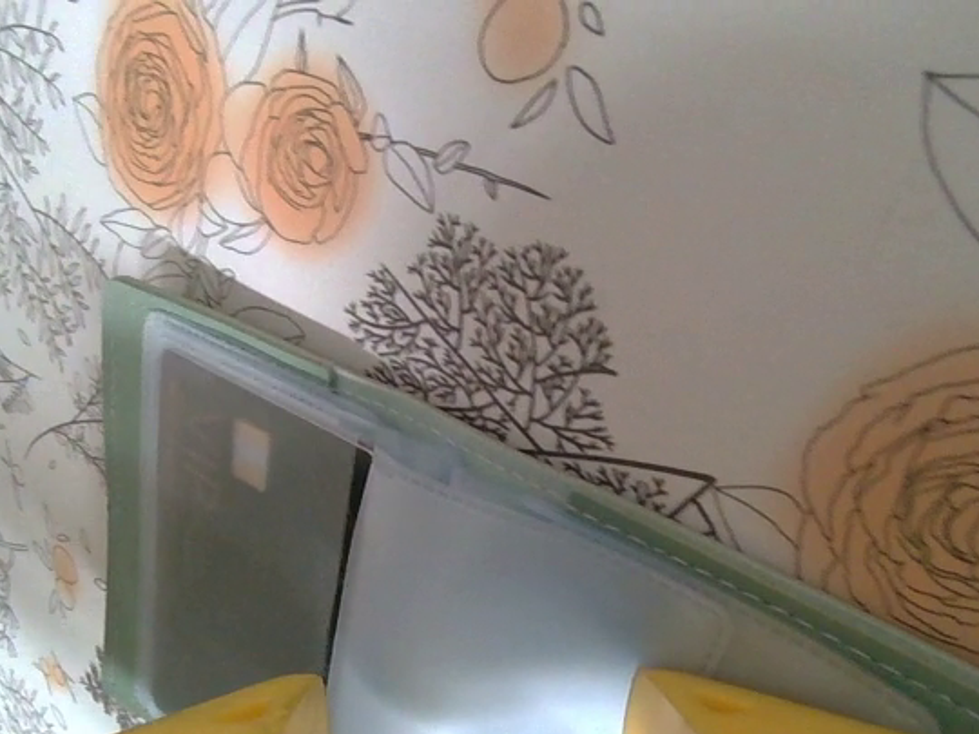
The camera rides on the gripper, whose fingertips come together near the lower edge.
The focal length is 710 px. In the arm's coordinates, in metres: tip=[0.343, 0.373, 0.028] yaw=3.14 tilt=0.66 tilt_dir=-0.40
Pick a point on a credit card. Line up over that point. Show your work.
Credit card: at (245, 544)
Going straight down, the gripper lands at: (528, 668)
Gap right in the image ≈ -0.059 m
Gap up in the image ≈ 0.008 m
Image right, in the arm's axes = (cos(yaw), sin(yaw)) = (cos(3.14), sin(3.14)) = (-1.000, 0.002)
Image up, in the arm's axes = (-sin(yaw), cos(yaw)) = (-0.002, -1.000)
Move = gap right · image right + gap up · image up = -0.059 · (-1.000, 0.002) + 0.008 · (-0.002, -1.000) = (0.059, -0.008) m
New position = tip + move = (0.343, 0.373) + (0.059, -0.008) = (0.402, 0.365) m
Distance to move = √(0.059² + (-0.008)²) = 0.060 m
Lined up already (within 0.02 m)? 0.060 ≥ 0.02, so no
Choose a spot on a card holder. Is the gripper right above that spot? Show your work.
Card holder: at (834, 617)
Going straight down, the gripper lands at: (528, 668)
Gap right in the image ≈ 0.038 m
Gap up in the image ≈ 0.017 m
Image right, in the arm's axes = (cos(yaw), sin(yaw)) = (cos(3.14), sin(3.14)) = (-1.000, 0.002)
Image up, in the arm's axes = (-sin(yaw), cos(yaw)) = (-0.002, -1.000)
Move = gap right · image right + gap up · image up = 0.038 · (-1.000, 0.002) + 0.017 · (-0.002, -1.000) = (-0.038, -0.017) m
New position = tip + move = (0.343, 0.373) + (-0.038, -0.017) = (0.305, 0.356) m
Distance to move = √((-0.038)² + (-0.017)²) = 0.042 m
Lined up (within 0.02 m)? 0.042 ≥ 0.02, so no
